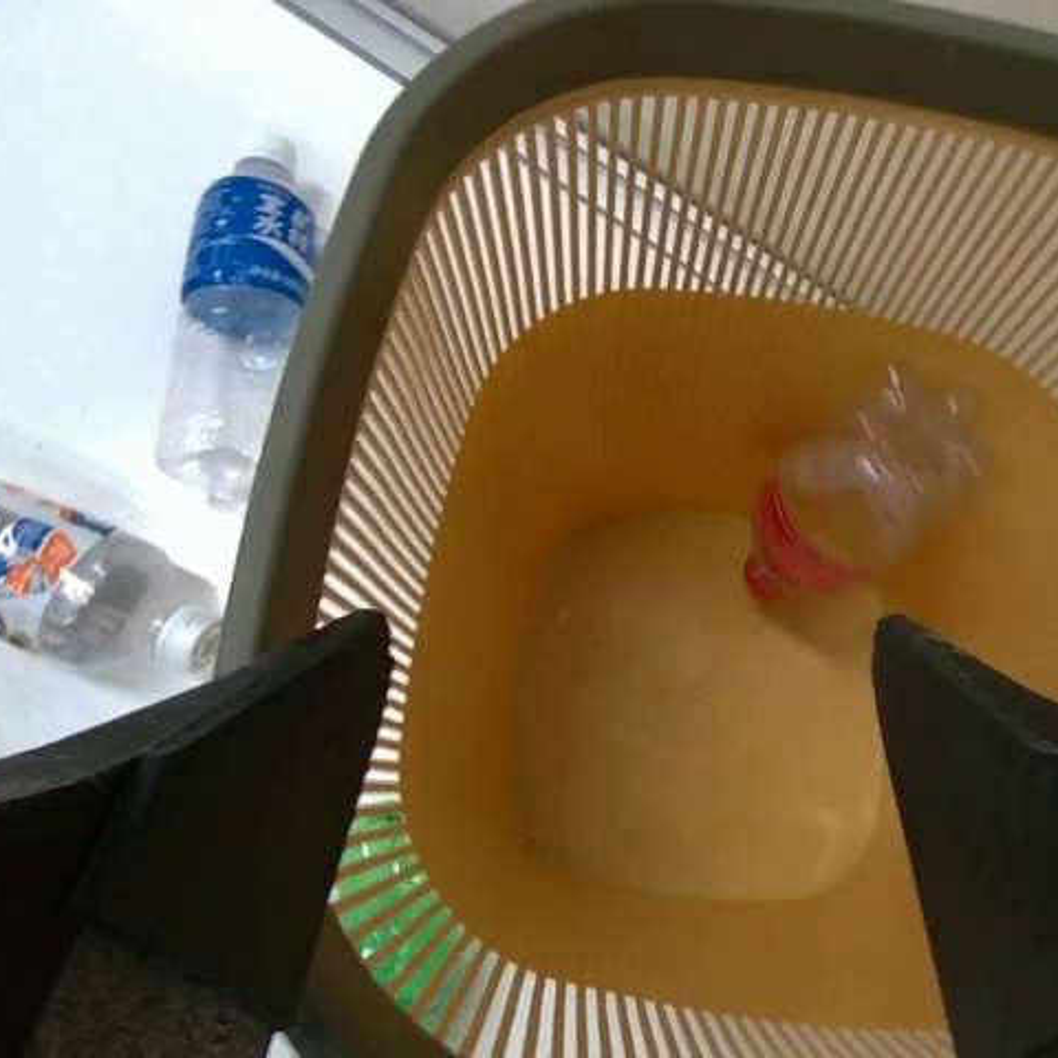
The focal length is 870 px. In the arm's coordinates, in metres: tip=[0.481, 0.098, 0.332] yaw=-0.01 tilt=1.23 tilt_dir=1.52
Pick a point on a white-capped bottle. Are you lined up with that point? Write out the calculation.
White-capped bottle: at (40, 574)
Going straight down, the gripper lands at: (587, 770)
Error right in the image ~ -0.249 m
Error up in the image ~ 0.076 m
Image right, in the arm's axes = (cos(yaw), sin(yaw)) = (cos(-0.01), sin(-0.01)) = (1.000, -0.010)
Image up, in the arm's axes = (-sin(yaw), cos(yaw)) = (0.010, 1.000)
Move = error right * image right + error up * image up = -0.249 * (1.000, -0.010) + 0.076 * (0.010, 1.000) = (-0.248, 0.078) m
Goal = tip + move = (0.481, 0.098) + (-0.248, 0.078) = (0.233, 0.176) m
Distance to move = sqrt((-0.248)**2 + 0.078**2) = 0.260 m
Lined up (within 0.02 m)? 0.260 >= 0.02, so no
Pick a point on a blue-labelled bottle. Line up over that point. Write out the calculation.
Blue-labelled bottle: at (252, 254)
Going straight down, the gripper lands at: (587, 770)
Error right in the image ~ -0.185 m
Error up in the image ~ 0.250 m
Image right, in the arm's axes = (cos(yaw), sin(yaw)) = (cos(-0.01), sin(-0.01)) = (1.000, -0.010)
Image up, in the arm's axes = (-sin(yaw), cos(yaw)) = (0.010, 1.000)
Move = error right * image right + error up * image up = -0.185 * (1.000, -0.010) + 0.250 * (0.010, 1.000) = (-0.182, 0.252) m
Goal = tip + move = (0.481, 0.098) + (-0.182, 0.252) = (0.299, 0.350) m
Distance to move = sqrt((-0.182)**2 + 0.252**2) = 0.311 m
Lined up to begin with (within 0.02 m)? 0.311 >= 0.02, so no
